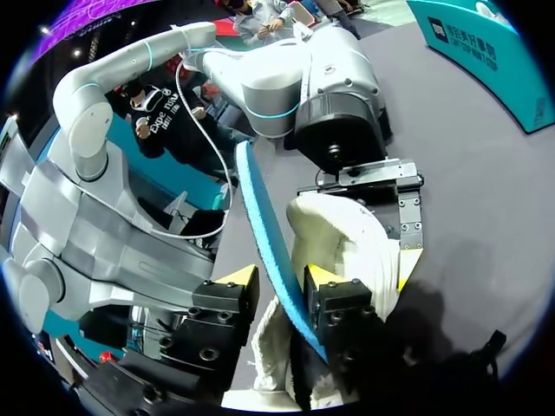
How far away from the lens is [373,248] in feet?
0.379

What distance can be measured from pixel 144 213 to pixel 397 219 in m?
0.736

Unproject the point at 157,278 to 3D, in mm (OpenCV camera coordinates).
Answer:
(-417, 267, 473)

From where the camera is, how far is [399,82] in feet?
0.834

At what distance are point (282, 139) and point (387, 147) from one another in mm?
269

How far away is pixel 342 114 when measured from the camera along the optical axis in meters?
0.110

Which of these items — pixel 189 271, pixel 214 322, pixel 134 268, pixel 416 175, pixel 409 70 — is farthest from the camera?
pixel 189 271

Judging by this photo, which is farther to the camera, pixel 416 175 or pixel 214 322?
pixel 416 175

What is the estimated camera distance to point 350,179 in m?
0.160

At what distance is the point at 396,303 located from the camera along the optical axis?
0.420ft

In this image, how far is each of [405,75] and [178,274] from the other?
86.7 centimetres

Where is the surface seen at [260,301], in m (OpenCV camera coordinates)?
(-0.031, 0.150, 0.241)

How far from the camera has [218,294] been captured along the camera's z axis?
7.6 centimetres

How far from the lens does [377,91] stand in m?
0.163

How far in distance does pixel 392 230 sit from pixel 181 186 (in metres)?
2.431

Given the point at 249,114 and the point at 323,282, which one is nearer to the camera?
the point at 323,282

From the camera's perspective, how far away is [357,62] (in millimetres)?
167

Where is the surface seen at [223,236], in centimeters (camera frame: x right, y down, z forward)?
(-13.4, 8.5, 40.4)

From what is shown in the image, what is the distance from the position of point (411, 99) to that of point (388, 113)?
0.057m

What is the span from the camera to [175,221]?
967 mm

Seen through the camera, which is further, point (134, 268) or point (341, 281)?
point (134, 268)

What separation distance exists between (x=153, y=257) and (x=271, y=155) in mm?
516

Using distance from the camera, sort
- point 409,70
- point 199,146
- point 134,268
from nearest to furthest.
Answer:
point 409,70 < point 134,268 < point 199,146
